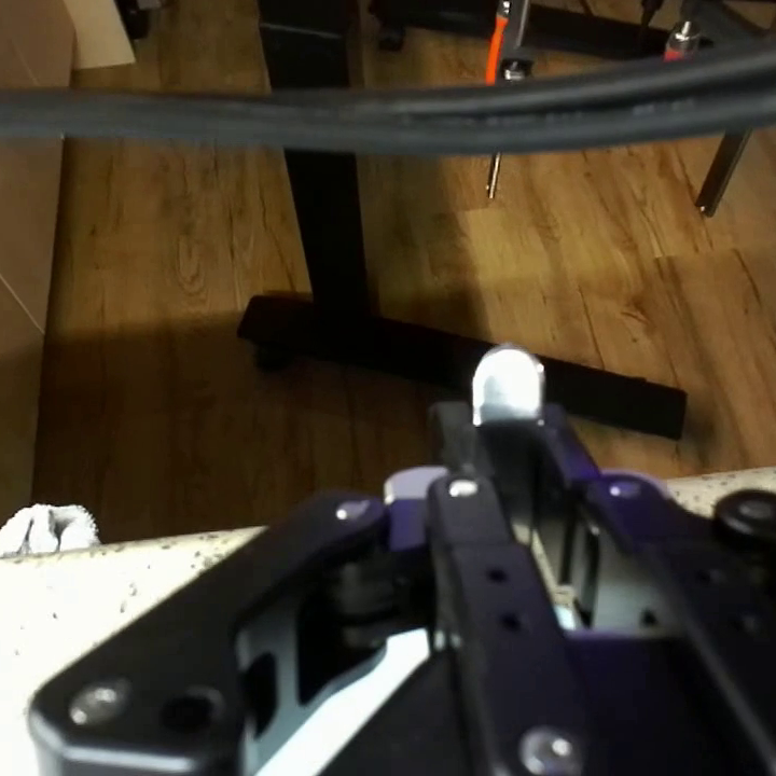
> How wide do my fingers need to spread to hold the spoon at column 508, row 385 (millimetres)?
15
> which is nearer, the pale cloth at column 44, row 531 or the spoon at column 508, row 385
spoon
